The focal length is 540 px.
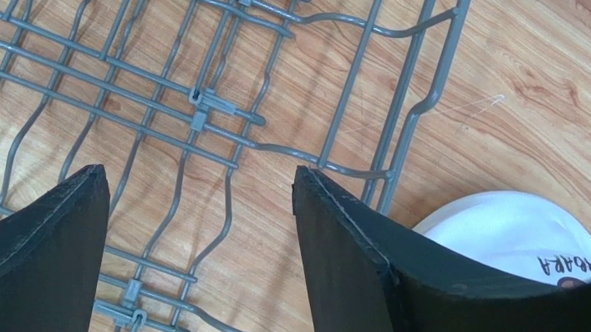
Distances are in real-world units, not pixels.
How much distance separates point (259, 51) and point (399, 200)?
133 mm

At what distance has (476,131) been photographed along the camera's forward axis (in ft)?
1.27

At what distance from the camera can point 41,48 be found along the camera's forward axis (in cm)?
28.7

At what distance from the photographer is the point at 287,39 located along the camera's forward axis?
0.34 meters

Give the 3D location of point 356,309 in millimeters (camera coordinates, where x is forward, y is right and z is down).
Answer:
(97, 10, 24)

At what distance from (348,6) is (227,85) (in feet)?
0.33

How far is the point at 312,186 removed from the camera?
133 millimetres

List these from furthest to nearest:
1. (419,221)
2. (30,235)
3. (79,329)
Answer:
(419,221)
(79,329)
(30,235)

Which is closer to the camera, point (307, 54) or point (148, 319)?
point (148, 319)

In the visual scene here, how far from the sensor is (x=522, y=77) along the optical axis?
40.1 cm

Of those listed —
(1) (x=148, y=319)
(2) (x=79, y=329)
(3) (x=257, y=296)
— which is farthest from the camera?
(3) (x=257, y=296)

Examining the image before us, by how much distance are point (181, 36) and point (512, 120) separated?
237 millimetres

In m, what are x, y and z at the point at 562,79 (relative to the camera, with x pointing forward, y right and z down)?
(0.413, 0.187, -0.064)

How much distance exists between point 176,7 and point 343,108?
123 millimetres

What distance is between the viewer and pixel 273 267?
33.4 centimetres

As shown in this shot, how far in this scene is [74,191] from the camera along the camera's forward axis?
11.5 cm

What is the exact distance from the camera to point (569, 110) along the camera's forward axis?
16.31 inches

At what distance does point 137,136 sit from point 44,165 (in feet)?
0.18

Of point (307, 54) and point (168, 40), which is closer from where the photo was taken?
point (168, 40)

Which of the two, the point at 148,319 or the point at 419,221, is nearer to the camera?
the point at 148,319

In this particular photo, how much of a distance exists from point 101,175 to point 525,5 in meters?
0.36

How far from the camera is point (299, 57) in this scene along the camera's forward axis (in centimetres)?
34.3

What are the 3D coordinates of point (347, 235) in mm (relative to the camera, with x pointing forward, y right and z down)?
(100, 9, 12)
